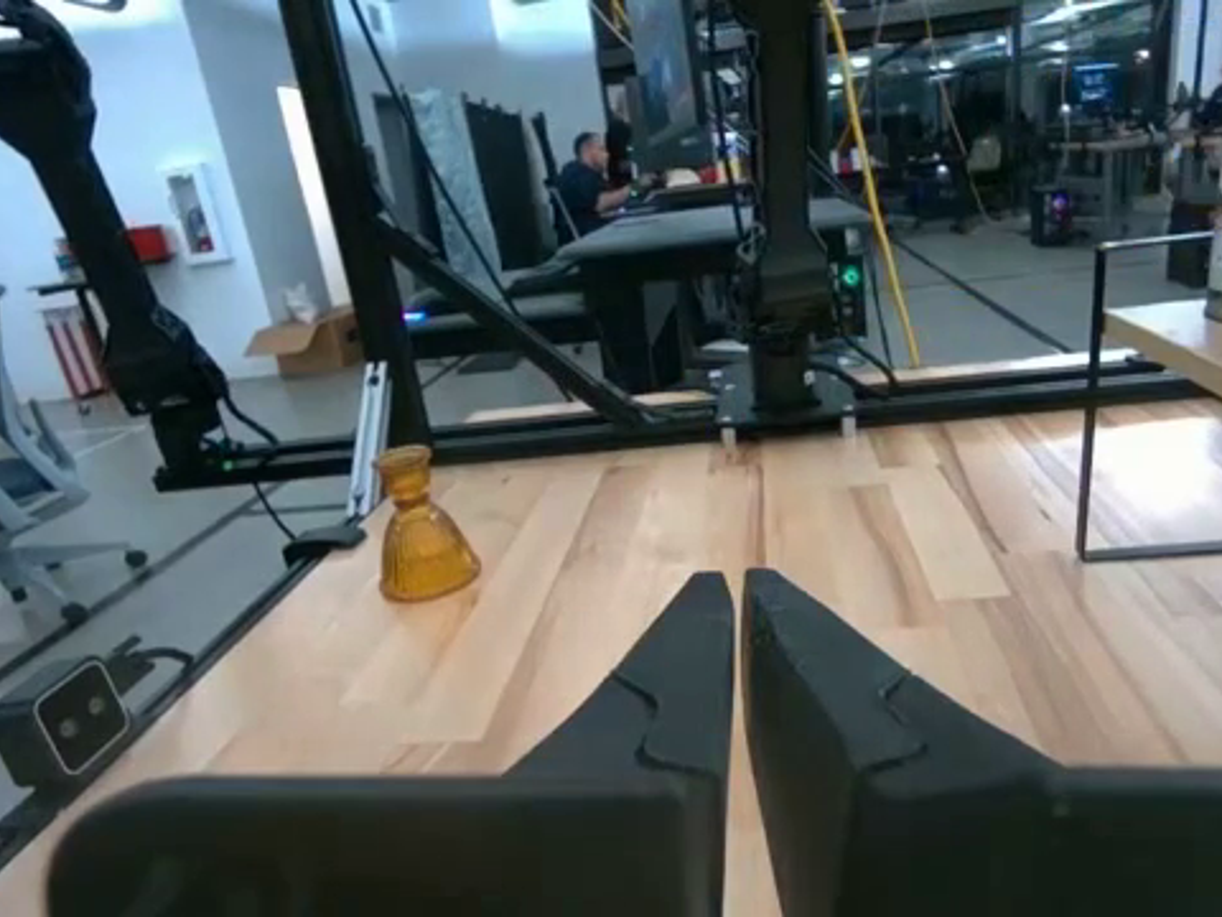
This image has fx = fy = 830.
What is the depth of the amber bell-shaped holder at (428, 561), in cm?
54.8
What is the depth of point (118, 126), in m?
4.745
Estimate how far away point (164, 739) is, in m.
0.430
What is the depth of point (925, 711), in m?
0.068
